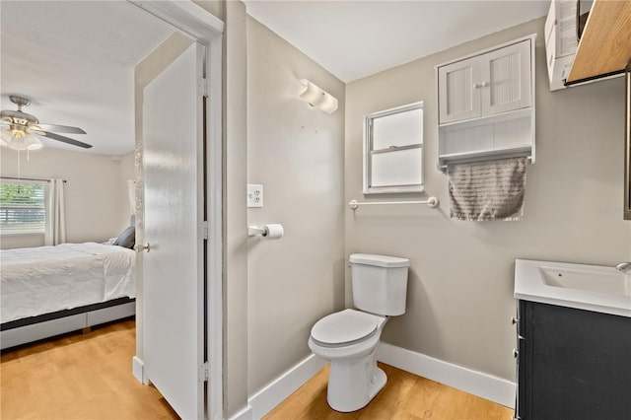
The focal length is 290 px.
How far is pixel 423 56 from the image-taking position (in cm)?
196

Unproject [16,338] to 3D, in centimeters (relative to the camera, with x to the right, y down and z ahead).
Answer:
(-250, 108, 240)

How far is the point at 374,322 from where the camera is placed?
177cm

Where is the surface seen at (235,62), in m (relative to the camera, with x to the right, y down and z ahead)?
(-0.40, -0.73, 1.43)

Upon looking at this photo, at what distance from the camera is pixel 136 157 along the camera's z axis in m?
2.09

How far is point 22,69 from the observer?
2.18 meters

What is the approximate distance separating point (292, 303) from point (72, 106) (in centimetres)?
312

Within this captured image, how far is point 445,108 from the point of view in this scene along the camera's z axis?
1.73 meters

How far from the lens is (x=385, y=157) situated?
2219 mm

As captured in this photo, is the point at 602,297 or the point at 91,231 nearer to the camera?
the point at 602,297

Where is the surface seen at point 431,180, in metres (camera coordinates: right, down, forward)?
(0.79, -0.20, 1.96)

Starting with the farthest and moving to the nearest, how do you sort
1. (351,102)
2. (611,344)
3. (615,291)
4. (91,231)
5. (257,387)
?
(91,231) → (351,102) → (257,387) → (615,291) → (611,344)

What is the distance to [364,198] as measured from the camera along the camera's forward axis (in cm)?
225

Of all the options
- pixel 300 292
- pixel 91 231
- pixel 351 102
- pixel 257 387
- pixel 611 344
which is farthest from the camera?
pixel 91 231

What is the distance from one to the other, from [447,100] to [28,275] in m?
3.57

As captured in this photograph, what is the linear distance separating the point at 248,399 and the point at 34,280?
2345mm

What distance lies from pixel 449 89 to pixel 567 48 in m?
0.56

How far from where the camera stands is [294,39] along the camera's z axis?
1.79m

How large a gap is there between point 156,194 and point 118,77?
1.33 m

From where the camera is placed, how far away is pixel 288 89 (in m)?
1.82

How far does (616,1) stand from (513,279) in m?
1.34

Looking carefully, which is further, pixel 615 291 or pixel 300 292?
pixel 300 292

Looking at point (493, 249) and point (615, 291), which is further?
point (493, 249)
